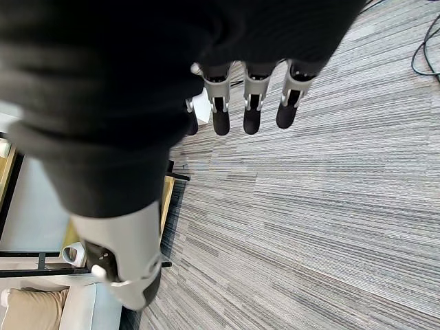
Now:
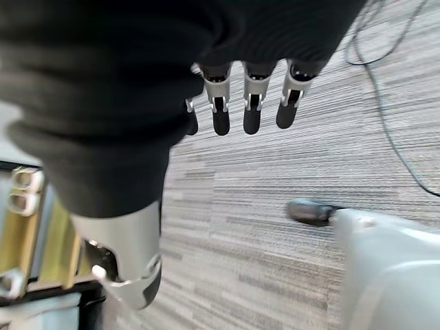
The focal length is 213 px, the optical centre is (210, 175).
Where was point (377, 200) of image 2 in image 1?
[438, 228]
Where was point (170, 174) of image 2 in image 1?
[212, 173]
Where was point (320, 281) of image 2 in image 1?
[360, 306]
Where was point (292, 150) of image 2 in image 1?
[342, 163]
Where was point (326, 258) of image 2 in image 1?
[370, 283]
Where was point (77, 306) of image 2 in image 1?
hidden
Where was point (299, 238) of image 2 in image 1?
[341, 257]
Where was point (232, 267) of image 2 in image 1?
[266, 273]
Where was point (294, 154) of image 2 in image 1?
[344, 167]
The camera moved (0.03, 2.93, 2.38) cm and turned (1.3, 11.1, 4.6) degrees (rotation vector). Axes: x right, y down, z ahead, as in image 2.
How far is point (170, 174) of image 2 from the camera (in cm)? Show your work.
Same point in image 1: (212, 173)
Lens distortion: small
With the camera's turn undone = (212, 173) rotated by (-1.3, -11.1, -4.6) degrees = (170, 179)
Disparity in y = 179 - 174 = 5 px, too small to triangulate
Depth ~ 100.1 cm
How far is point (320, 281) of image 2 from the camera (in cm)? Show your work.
Same point in image 1: (360, 306)
Lens distortion: small
With the camera's turn undone = (360, 306) rotated by (-1.3, -11.1, -4.6) degrees = (315, 288)
Disparity in y = 288 - 281 = 7 px, too small to triangulate
Depth ~ 53.9 cm
